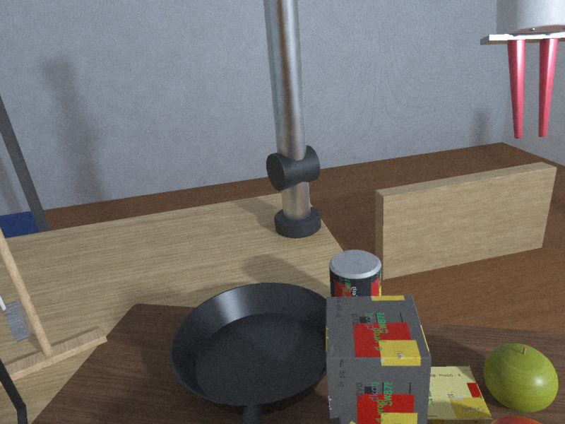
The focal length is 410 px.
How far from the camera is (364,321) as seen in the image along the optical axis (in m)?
0.326

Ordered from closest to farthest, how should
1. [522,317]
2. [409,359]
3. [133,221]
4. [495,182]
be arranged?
[409,359], [133,221], [522,317], [495,182]

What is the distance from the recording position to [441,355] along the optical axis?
560 mm

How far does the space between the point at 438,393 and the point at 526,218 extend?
1843mm

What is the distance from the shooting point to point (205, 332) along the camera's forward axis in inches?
24.80

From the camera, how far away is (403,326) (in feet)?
1.042

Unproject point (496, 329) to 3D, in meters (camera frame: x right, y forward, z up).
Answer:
(0.308, 0.595, -0.170)

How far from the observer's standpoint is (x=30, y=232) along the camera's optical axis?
87.27 inches

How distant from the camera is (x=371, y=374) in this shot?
0.976 feet

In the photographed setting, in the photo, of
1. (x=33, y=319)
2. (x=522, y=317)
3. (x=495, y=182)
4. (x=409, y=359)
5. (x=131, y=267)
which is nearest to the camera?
(x=409, y=359)

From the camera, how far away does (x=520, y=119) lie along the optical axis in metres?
0.417

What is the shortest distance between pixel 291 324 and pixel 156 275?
323 mm

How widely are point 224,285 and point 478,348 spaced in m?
0.430

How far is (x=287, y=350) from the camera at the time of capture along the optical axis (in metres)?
0.591

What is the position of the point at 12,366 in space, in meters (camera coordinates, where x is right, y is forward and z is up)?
(-0.397, 0.605, -0.227)

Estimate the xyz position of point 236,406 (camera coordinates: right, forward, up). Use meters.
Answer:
(-0.052, 0.469, -0.222)

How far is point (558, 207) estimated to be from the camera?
2484 mm

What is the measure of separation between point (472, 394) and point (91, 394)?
484mm

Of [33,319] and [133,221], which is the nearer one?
[33,319]

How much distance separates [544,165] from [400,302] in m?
1.993

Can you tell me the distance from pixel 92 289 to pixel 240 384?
1.337ft

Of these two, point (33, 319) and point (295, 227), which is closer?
point (33, 319)

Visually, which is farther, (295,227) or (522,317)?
(522,317)
